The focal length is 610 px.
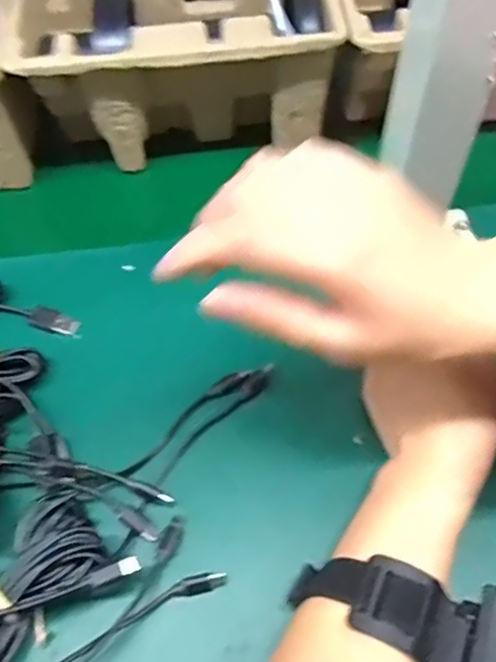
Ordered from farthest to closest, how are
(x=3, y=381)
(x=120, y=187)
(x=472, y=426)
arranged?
(x=120, y=187)
(x=3, y=381)
(x=472, y=426)

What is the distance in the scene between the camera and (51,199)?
22.32 inches

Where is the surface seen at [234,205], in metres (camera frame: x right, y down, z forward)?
(-0.005, -0.049, 0.240)

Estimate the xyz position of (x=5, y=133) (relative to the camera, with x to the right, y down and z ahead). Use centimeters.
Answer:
(-17.8, -14.4, 44.8)

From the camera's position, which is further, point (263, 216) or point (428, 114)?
point (428, 114)

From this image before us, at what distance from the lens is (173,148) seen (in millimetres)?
510

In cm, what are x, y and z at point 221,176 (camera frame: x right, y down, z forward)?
(-2.6, -15.0, 59.8)

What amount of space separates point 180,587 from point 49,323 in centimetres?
19.2

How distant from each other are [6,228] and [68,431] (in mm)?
253

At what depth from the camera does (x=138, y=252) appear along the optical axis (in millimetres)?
451

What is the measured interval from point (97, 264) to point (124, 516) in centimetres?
18.8

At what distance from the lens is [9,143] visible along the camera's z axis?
1.495 ft

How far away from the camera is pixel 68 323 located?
0.407 metres

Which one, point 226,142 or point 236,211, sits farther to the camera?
point 226,142

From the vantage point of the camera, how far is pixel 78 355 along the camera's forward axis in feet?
1.343

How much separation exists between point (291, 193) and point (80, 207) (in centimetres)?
37.5

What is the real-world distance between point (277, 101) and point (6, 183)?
0.718 feet

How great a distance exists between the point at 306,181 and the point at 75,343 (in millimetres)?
222

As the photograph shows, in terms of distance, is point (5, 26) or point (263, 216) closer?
point (263, 216)

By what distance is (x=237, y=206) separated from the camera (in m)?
0.239

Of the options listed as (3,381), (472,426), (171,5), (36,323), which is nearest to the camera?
(472,426)

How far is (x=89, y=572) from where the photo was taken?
0.304m

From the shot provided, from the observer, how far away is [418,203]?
263 millimetres
